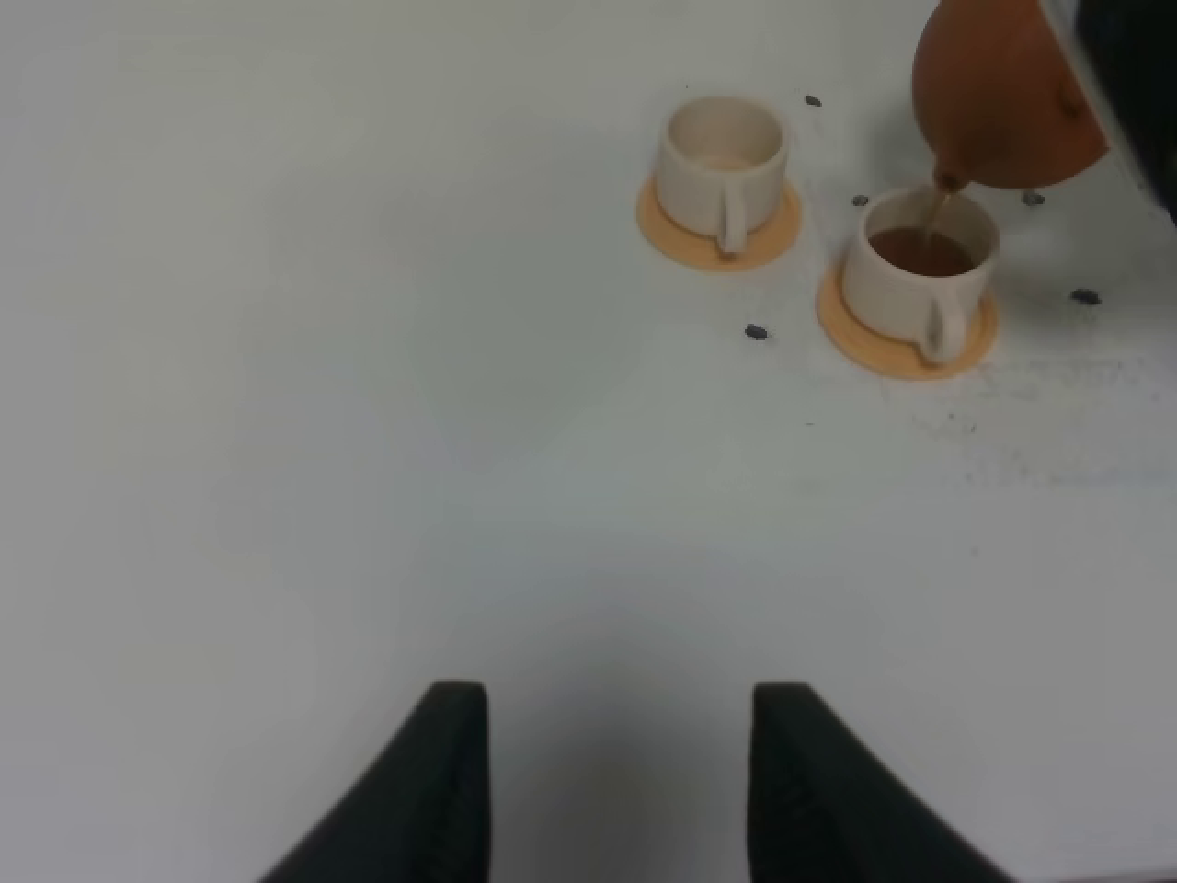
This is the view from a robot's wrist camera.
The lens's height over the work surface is thirty-six centimetres.
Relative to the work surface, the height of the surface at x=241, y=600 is zero centimetres.
